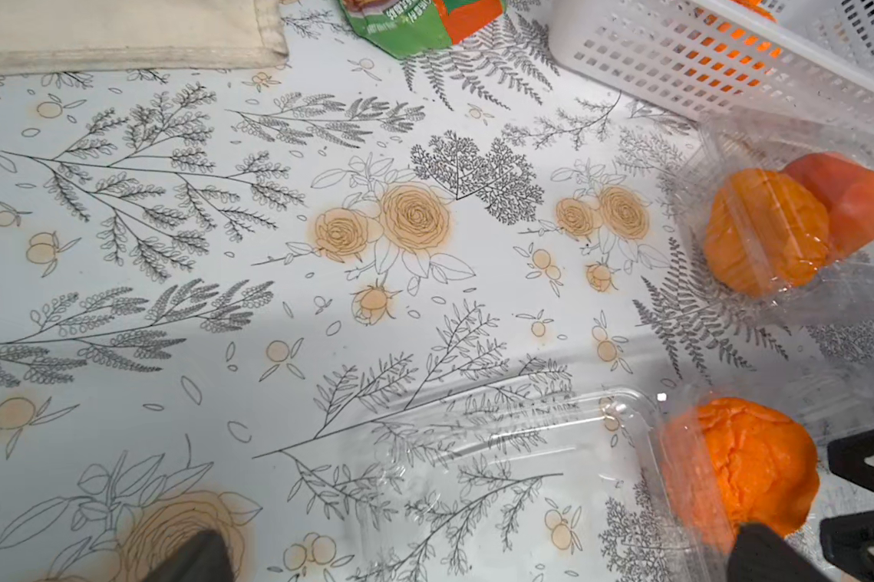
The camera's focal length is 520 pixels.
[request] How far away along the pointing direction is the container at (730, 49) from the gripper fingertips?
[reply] 30.0 cm
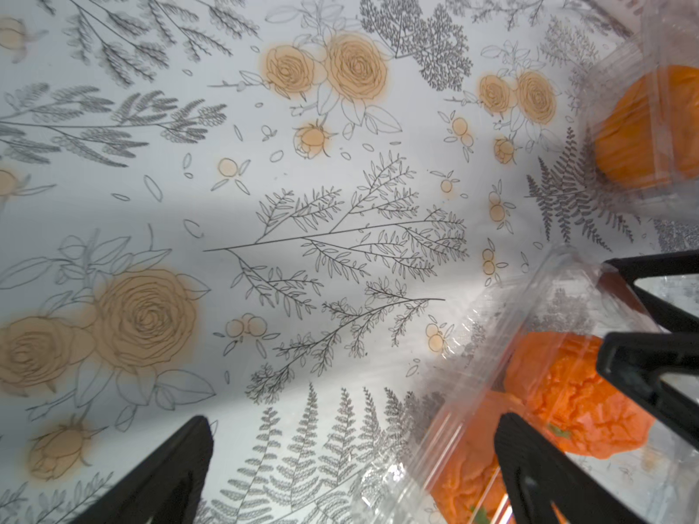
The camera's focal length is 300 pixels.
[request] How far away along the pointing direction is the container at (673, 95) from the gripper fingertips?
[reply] 15.3 cm
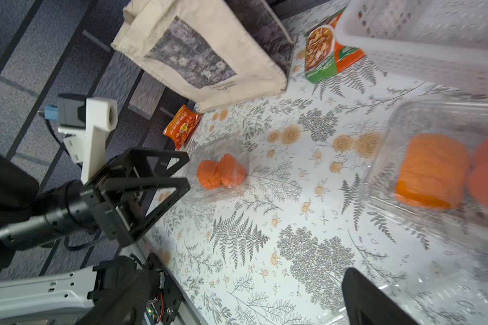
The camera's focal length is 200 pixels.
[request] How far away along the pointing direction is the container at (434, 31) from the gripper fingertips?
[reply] 28.8 cm
